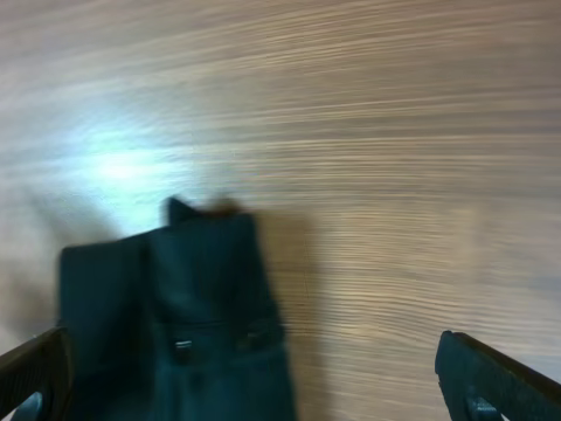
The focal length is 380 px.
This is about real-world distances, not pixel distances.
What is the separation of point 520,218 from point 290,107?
17.4 centimetres

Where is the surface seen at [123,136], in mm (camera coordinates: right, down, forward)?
(-138, -65, 324)

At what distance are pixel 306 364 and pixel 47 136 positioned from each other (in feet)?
1.015

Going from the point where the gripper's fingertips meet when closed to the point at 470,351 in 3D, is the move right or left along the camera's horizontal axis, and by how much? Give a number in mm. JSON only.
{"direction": "right", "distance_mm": 46}

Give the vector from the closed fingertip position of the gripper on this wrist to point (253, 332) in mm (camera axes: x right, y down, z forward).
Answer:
(-15, 52, 173)

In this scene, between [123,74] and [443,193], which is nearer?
[443,193]

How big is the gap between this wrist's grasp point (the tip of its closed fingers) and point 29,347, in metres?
0.051

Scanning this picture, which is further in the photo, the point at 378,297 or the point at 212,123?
the point at 212,123

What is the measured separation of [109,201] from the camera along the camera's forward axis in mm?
331

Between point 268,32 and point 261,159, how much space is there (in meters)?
0.097

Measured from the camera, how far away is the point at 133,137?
0.322m

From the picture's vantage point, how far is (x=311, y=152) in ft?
0.933

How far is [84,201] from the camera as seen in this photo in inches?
13.29

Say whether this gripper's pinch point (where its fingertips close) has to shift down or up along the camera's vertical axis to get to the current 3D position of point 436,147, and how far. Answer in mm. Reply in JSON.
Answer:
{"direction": "up", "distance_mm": 77}

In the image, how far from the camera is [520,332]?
0.256m

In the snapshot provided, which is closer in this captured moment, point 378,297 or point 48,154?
point 378,297

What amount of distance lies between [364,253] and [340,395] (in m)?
0.111

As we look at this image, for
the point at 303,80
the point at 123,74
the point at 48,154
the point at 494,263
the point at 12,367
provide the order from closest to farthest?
the point at 12,367, the point at 494,263, the point at 303,80, the point at 123,74, the point at 48,154

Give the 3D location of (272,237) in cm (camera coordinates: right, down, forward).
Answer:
(-0.6, 2.1, 29.5)

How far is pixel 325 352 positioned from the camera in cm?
28.9

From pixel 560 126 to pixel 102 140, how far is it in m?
0.346

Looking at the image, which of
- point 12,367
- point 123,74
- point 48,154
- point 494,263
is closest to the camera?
point 12,367

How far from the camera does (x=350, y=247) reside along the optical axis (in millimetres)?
281

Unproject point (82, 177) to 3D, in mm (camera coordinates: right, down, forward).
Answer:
(-181, -30, 337)

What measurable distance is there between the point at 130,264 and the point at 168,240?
0.059m

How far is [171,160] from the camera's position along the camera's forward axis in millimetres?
314

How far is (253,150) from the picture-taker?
11.63 inches
